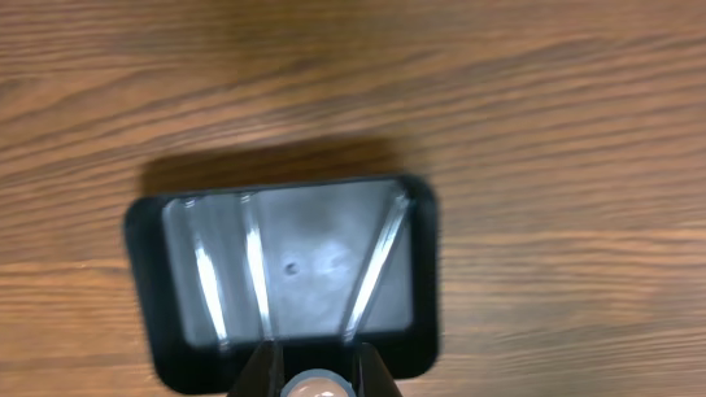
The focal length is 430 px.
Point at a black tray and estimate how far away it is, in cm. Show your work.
Pixel: (261, 258)
Edges: (138, 297), (436, 274)
Size in pixels = sqrt((436 - 138)^2 + (297 - 274)^2) = 299 px
Real size: about 18.3 cm
Depth = focal length * real size / size in pixels = 430 * 18.3 / 299 = 26.3 cm
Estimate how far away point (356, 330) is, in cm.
30.2
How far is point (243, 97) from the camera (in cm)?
26.7
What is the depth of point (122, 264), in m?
0.293
